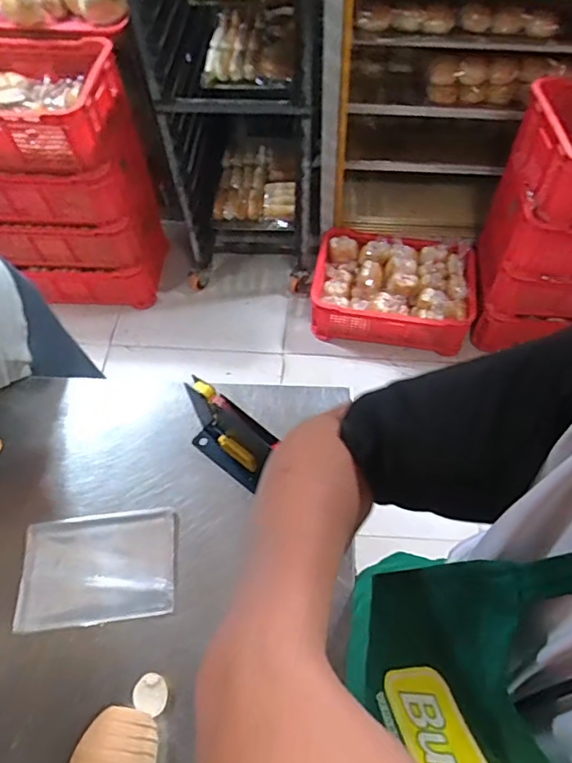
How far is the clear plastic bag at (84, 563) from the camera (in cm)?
63.6
